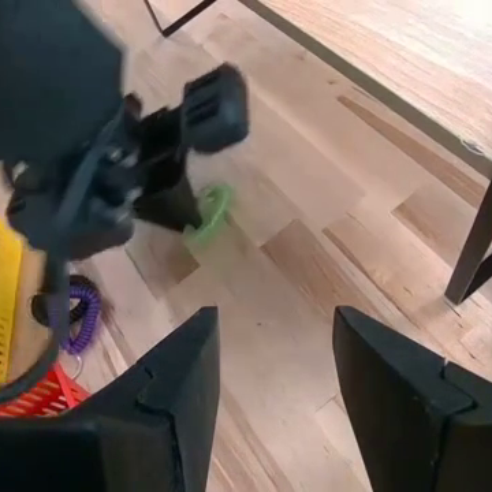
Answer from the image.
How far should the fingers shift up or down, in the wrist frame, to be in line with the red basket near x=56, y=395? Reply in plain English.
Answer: 0.146 m down in the tool frame.
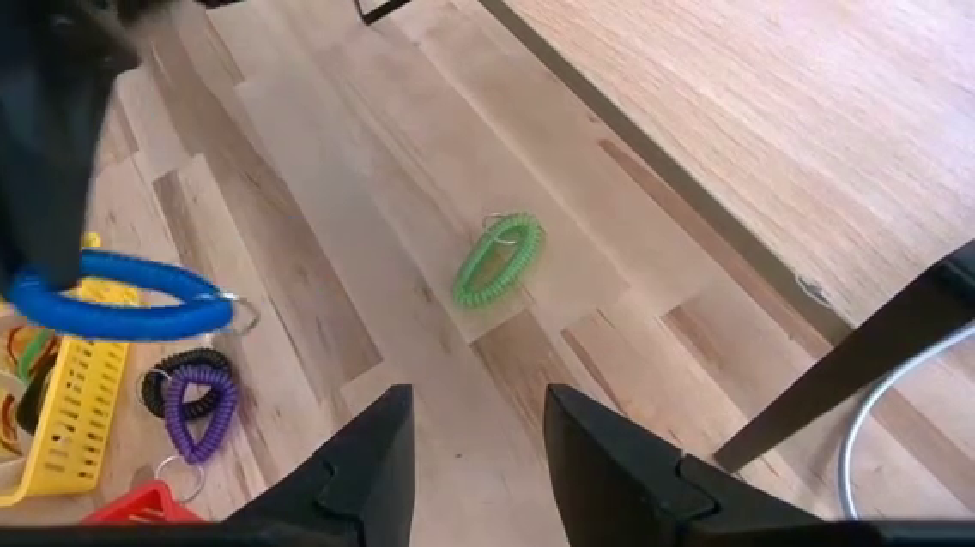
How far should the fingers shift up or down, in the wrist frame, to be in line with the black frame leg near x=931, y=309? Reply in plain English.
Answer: 0.019 m up in the tool frame.
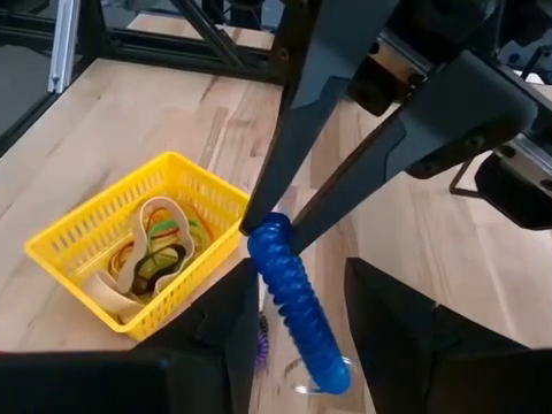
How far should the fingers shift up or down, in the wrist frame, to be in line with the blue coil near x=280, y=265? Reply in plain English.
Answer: 0.008 m up in the tool frame.
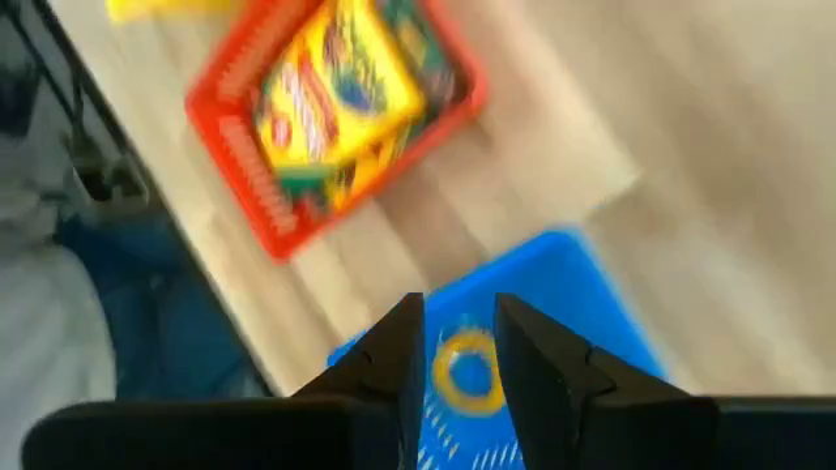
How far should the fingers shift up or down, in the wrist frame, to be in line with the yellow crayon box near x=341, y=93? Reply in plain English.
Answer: 0.048 m up in the tool frame.
